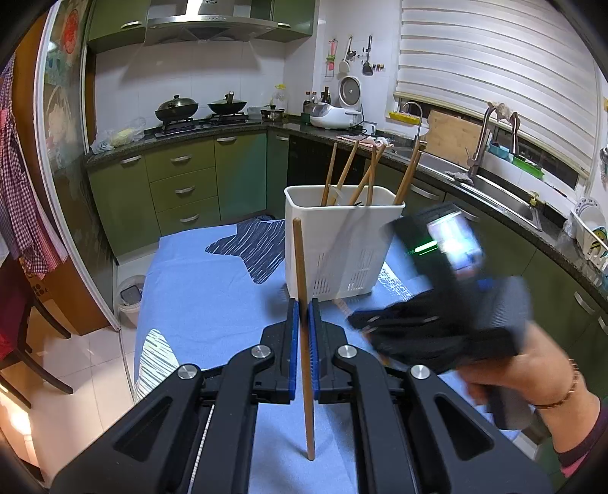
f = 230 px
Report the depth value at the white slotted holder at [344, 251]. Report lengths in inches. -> About 11 inches.
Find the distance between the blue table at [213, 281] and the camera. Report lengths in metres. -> About 0.36 metres.
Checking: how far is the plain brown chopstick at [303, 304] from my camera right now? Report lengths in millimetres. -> About 124 millimetres.
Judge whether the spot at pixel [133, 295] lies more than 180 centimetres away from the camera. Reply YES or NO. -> NO.
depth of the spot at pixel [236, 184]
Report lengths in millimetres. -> About 1635 millimetres.
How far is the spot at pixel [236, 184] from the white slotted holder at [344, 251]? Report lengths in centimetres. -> About 153 centimetres.
